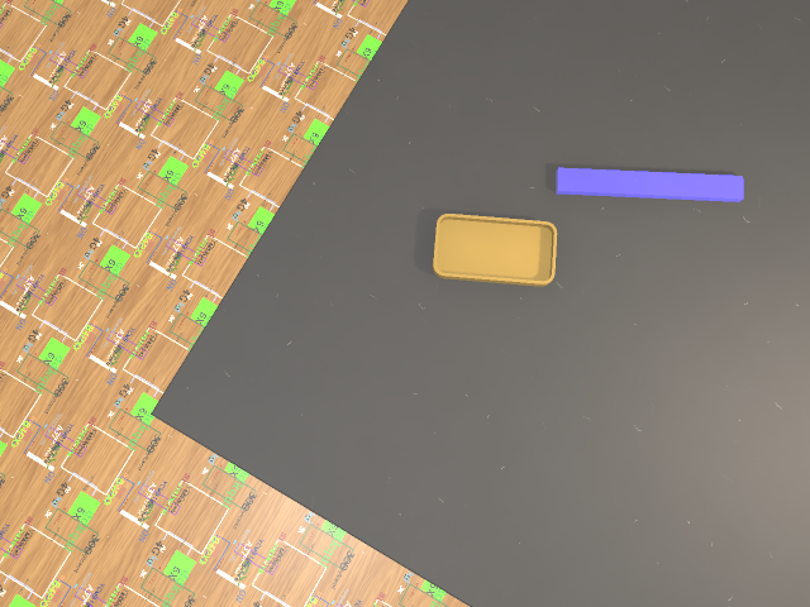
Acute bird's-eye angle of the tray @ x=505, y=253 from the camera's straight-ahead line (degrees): 82 deg
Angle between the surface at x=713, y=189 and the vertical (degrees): 90 deg
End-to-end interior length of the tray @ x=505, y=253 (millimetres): 126 millimeters
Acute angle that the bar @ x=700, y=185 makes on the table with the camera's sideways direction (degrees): 3 deg
